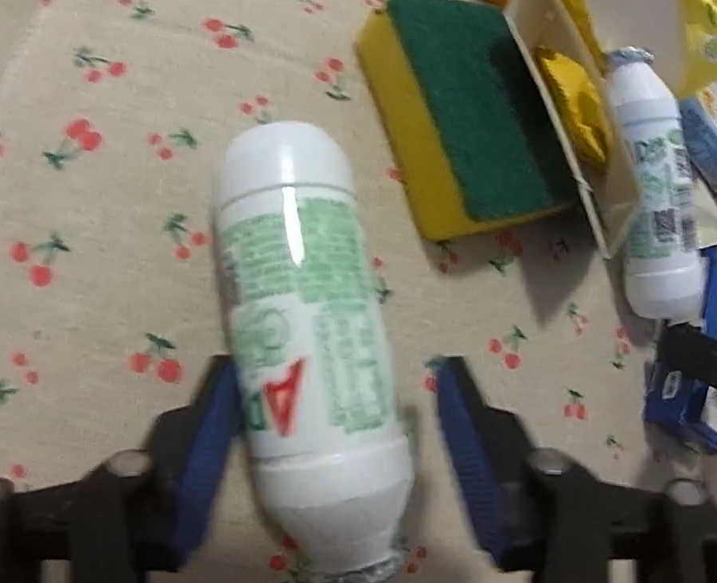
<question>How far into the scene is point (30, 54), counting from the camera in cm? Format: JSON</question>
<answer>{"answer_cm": 11.8}</answer>
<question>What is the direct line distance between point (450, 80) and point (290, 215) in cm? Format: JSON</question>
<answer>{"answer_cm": 7.6}</answer>
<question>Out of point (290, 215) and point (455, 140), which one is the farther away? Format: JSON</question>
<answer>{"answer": "point (455, 140)"}</answer>
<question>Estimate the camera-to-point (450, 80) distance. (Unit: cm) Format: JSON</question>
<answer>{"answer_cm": 14.5}</answer>
